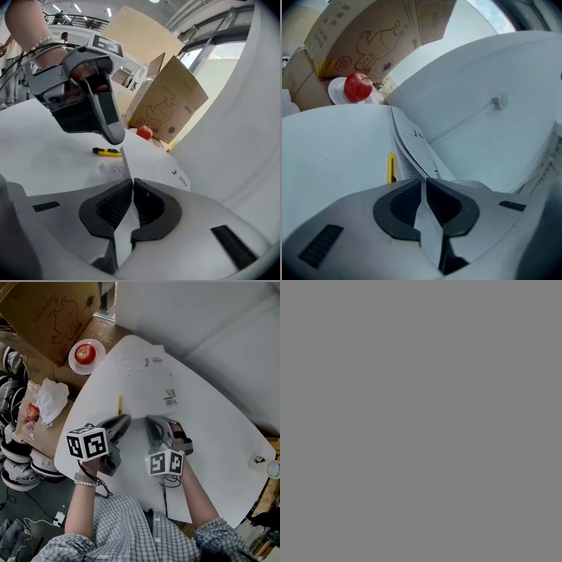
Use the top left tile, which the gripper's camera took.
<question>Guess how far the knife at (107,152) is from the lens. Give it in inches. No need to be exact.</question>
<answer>6 in.</answer>
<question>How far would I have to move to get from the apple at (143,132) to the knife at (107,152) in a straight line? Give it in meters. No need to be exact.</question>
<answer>0.24 m.</answer>
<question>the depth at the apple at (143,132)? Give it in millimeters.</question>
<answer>377 mm.</answer>
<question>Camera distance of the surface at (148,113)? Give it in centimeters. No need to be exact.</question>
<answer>44 cm.</answer>
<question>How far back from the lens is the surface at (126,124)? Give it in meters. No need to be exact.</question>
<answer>0.46 m.</answer>
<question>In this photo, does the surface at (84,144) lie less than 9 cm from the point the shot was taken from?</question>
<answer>No.</answer>
